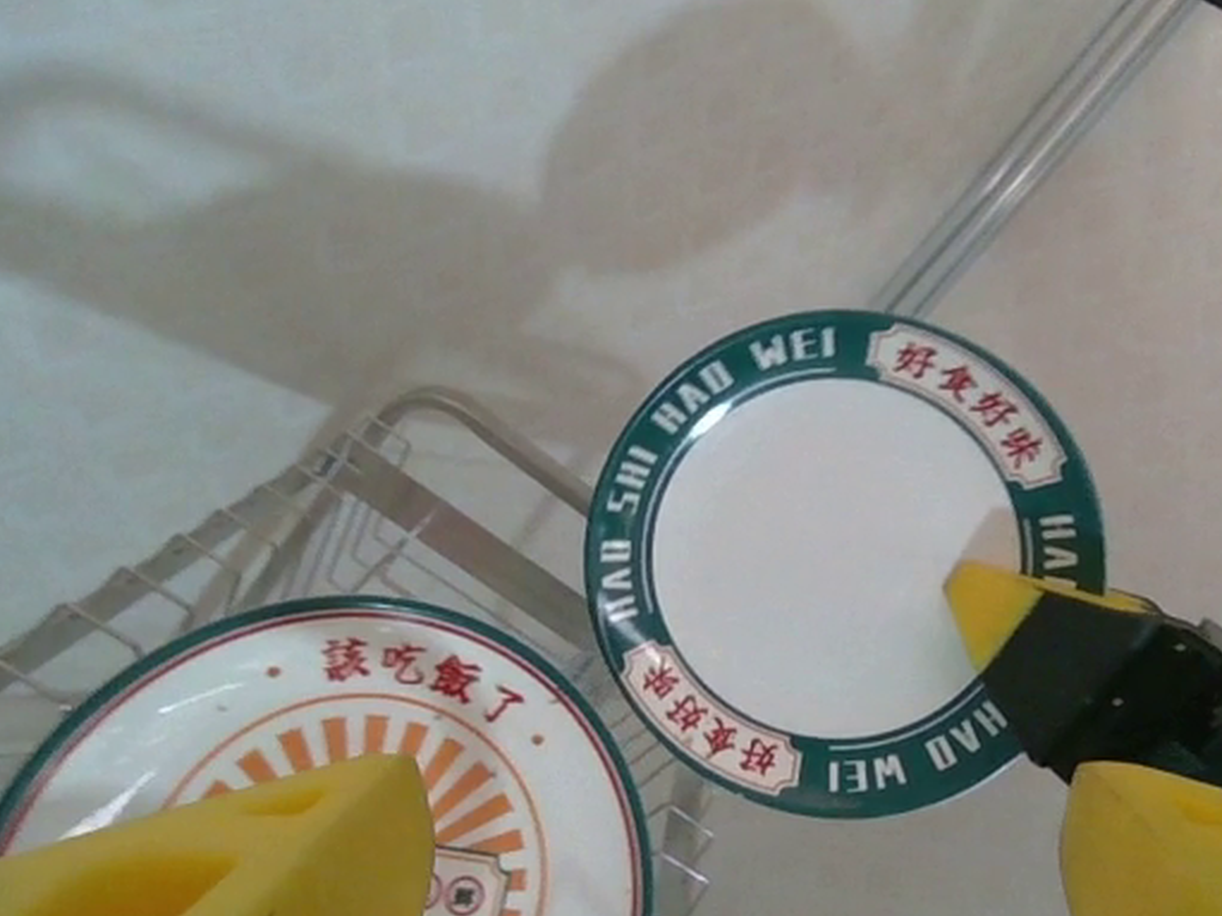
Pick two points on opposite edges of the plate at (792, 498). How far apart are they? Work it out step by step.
Real size ≈ 17.5 cm
Opposite edges: (722, 783), (949, 336)
Size in the image = √((949 - 722)² + (783 - 336)²) = 501 px
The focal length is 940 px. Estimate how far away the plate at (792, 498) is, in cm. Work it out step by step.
Distance = focal length · real size / size in the image = 940 · 17.5 / 501 = 32.8 cm
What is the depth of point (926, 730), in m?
0.330
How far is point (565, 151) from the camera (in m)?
0.533
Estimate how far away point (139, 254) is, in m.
0.440
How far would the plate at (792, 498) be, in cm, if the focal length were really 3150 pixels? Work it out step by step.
Distance = focal length · real size / size in the image = 3150 · 17.5 / 501 = 110.0 cm
